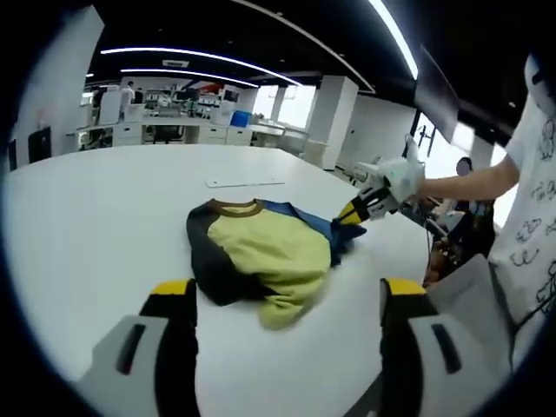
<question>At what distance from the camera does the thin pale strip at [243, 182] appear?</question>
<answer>The distance between the lens and the thin pale strip at [243, 182] is 0.61 m.</answer>
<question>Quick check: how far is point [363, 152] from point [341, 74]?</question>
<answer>The segment joining point [363, 152] and point [341, 74] has a length of 2.33 m.</answer>
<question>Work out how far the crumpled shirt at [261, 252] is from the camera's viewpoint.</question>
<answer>The camera is separated from the crumpled shirt at [261, 252] by 0.26 m.</answer>
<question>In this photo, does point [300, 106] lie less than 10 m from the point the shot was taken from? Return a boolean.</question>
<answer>true</answer>
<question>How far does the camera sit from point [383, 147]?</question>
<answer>Looking through the camera, point [383, 147] is about 4.41 m away.</answer>
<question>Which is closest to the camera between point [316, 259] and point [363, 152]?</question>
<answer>When point [316, 259] and point [363, 152] are compared by distance to the camera, the closer is point [316, 259].</answer>
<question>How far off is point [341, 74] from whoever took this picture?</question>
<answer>Looking through the camera, point [341, 74] is about 3.75 m away.</answer>
